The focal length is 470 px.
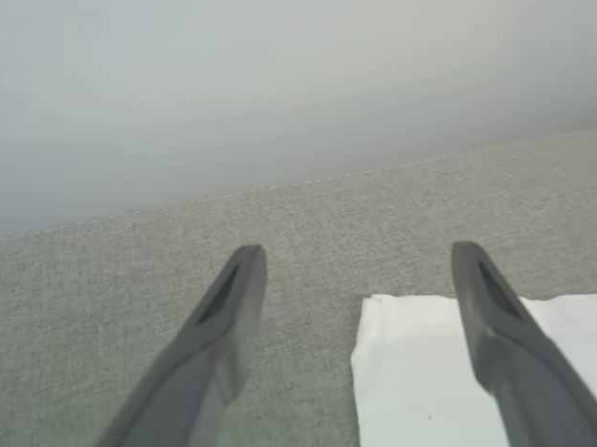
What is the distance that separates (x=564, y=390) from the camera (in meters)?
0.07

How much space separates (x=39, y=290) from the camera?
229 millimetres

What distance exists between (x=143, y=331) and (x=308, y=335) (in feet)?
0.23

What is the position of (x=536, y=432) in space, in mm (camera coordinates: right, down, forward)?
(34, 30, 65)

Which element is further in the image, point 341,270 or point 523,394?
point 341,270

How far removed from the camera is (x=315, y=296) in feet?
0.74

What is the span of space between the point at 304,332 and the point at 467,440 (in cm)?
8.1

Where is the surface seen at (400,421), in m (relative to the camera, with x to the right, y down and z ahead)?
(0.042, 0.081, 0.194)

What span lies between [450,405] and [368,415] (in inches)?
1.40

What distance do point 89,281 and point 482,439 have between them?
0.19 metres

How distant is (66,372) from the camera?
8.09 inches

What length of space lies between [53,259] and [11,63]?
124 mm

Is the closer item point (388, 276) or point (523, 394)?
point (523, 394)

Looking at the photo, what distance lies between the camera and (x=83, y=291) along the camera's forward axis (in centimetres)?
22.9

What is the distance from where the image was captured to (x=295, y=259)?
241mm

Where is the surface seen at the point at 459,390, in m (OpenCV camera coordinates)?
(0.070, 0.072, 0.201)

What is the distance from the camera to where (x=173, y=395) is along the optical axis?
73mm

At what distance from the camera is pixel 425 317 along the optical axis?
22.0 cm

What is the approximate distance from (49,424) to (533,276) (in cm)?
22.4

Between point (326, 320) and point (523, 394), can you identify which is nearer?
point (523, 394)

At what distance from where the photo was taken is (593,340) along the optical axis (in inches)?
8.40
